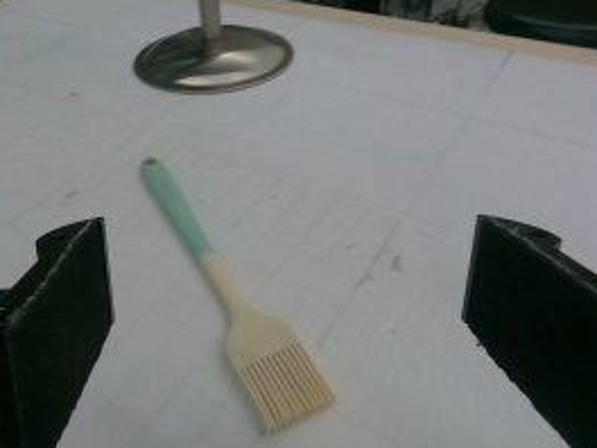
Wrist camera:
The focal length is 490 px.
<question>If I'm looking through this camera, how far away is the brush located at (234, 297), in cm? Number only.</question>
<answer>23.7</answer>
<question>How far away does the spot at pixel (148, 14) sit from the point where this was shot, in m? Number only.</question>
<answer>0.545</answer>
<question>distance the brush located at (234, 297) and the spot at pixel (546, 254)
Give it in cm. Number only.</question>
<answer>17.0</answer>
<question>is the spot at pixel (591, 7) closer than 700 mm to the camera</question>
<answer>No.</answer>
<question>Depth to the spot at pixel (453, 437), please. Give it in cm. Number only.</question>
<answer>19.1</answer>
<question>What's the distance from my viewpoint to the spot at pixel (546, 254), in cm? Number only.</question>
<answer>8.6</answer>
